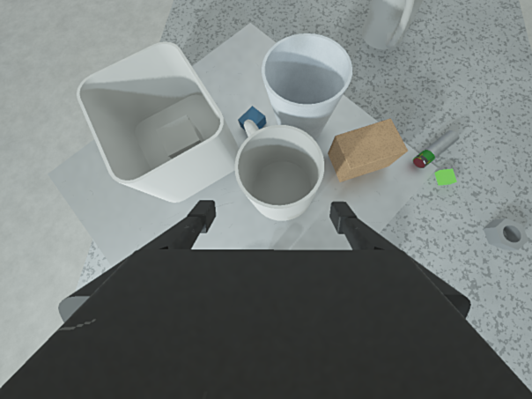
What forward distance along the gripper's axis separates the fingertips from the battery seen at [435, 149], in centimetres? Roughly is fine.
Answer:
17
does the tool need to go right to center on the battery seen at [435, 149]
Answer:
Yep.
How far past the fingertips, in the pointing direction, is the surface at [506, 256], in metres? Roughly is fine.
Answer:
0.10
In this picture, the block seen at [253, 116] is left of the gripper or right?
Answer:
left
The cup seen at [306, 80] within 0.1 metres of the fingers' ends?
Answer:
Nope.
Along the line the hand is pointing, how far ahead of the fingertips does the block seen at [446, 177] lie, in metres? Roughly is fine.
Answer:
0.16
